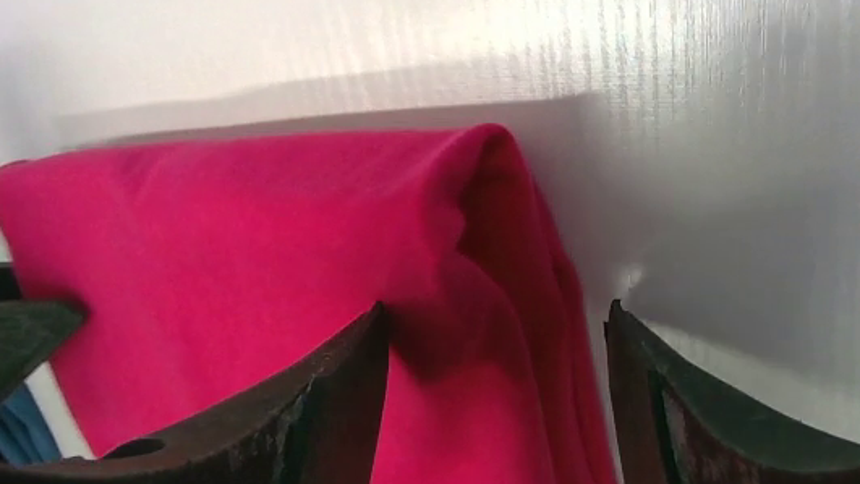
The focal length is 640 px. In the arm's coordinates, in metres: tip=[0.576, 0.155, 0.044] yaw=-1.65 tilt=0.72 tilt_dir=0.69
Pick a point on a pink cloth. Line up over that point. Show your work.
Pink cloth: pixel (214, 259)
Spot straight below the gripper: (496, 323)
Gap right in the picture ≈ -0.089 m
Gap up in the picture ≈ 0.002 m
Picture right, in the arm's axes = (cos(yaw), sin(yaw)) = (cos(-1.65), sin(-1.65)) = (-0.079, -0.997)
Picture up, in the arm's axes = (-sin(yaw), cos(yaw)) = (0.997, -0.079)
Move = gap right · picture right + gap up · picture up = -0.089 · (-0.079, -0.997) + 0.002 · (0.997, -0.079) = (0.009, 0.089) m
Target = tip + move = (0.576, 0.155) + (0.009, 0.089) = (0.585, 0.244) m
Length of the move = √(0.009² + 0.089²) = 0.089 m
Lined up already (within 0.02 m)? 0.089 ≥ 0.02, so no
